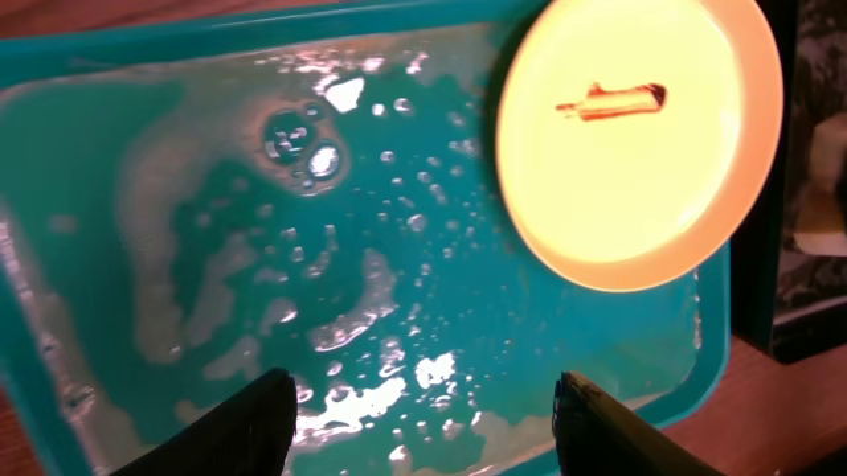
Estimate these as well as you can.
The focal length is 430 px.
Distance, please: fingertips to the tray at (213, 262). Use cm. 15.6
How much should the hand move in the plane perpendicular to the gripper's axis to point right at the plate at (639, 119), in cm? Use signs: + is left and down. [-13.3, -2.2]
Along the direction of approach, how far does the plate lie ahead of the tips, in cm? 20.0
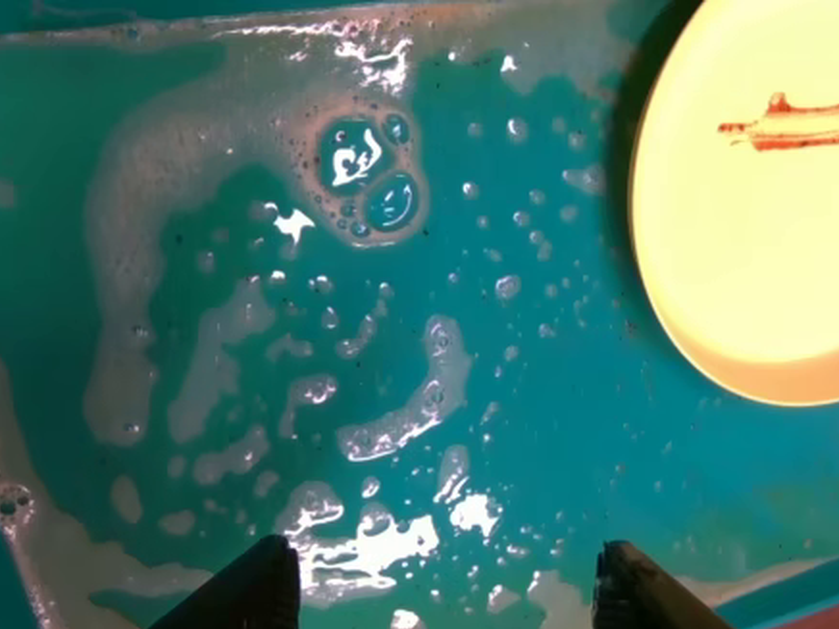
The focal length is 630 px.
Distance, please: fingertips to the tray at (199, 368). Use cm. 14.7
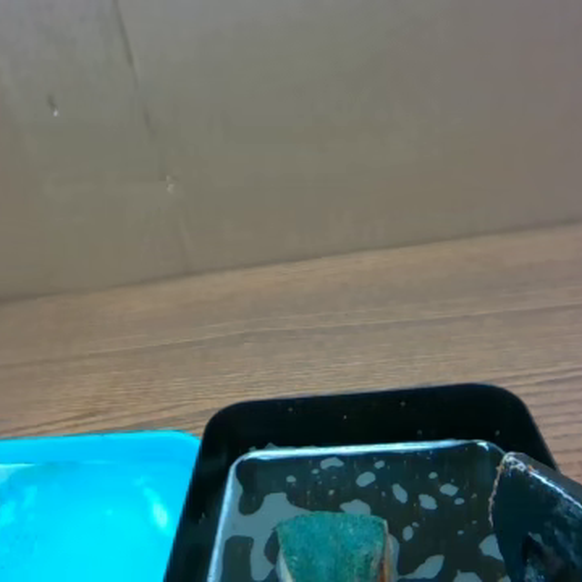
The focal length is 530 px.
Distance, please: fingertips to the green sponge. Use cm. 17.7
